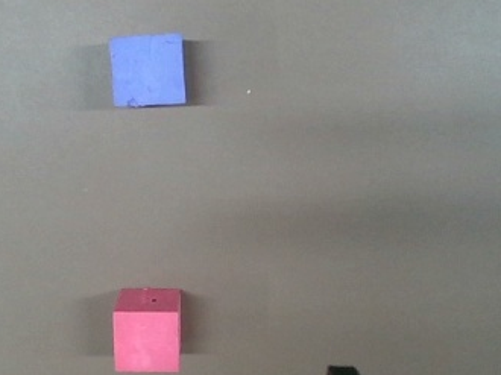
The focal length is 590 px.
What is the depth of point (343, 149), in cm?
56.7
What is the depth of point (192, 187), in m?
0.573
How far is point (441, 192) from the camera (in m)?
0.573
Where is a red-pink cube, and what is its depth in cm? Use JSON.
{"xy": [148, 330], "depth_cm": 53.9}
